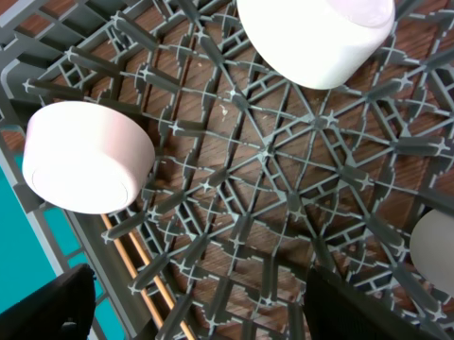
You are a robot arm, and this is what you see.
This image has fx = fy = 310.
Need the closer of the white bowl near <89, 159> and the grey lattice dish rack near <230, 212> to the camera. The white bowl, it seems.
